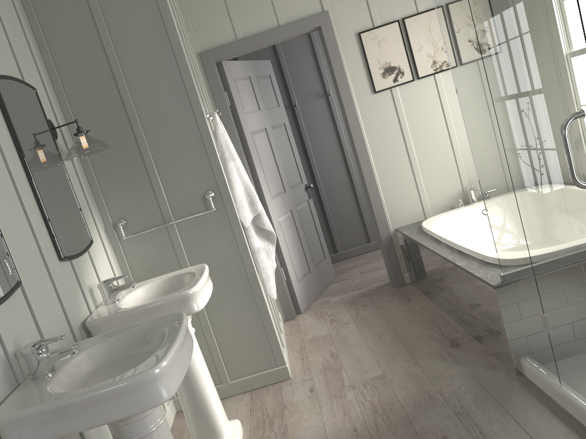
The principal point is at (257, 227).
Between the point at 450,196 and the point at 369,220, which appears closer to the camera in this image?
the point at 450,196

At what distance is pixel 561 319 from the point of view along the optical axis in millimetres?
1919

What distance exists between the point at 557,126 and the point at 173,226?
6.59 ft

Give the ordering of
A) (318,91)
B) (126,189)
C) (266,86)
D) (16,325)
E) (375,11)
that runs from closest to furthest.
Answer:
(16,325) → (126,189) → (375,11) → (266,86) → (318,91)

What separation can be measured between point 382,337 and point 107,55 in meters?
2.38

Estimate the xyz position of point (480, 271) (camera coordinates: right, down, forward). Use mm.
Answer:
(1132, 223, 2571)

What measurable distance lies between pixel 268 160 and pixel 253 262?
4.46 feet

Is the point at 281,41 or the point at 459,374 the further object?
the point at 281,41

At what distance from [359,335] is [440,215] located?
3.79 feet

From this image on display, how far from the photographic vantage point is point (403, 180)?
3.95 m

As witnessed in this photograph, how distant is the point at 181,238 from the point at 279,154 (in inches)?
65.7

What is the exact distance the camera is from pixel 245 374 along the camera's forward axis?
10.2ft

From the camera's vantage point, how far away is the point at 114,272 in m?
2.85

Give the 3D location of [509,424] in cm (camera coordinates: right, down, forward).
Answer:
(104, 82, 209)

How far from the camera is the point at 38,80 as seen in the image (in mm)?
2651

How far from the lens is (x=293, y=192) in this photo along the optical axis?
4417mm

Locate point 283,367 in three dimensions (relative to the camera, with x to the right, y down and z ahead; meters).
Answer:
(0.16, 0.86, 3.09)

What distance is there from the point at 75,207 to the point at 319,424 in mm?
1642

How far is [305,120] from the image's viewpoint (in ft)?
16.9

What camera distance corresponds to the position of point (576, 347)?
1.87m

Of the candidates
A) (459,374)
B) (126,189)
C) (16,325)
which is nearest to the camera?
(16,325)

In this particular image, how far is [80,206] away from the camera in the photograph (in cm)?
268

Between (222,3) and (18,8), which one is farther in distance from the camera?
(222,3)
